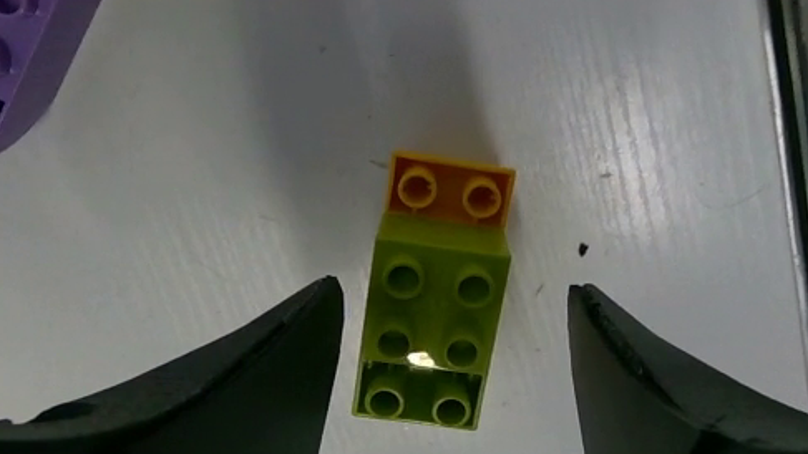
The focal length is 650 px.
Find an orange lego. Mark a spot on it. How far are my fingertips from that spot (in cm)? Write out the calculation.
Where the fingertips would meet: pixel (453, 295), depth ≈ 14.9 cm
Orange lego: pixel (435, 188), depth ≈ 15.8 cm
Ahead = object depth − fingertip depth = 15.8 − 14.9 = 0.9 cm
Right of the fingertips ≈ -0.5 cm
Down from the fingertips ≈ -2.5 cm
Distance = √(ahead² + right² + down²) = √(0.9² + (-0.5)² + (-2.5)²) = 2.7 cm
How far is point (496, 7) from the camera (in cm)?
16.8
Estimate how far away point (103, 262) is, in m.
0.18
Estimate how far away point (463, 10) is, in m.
0.17
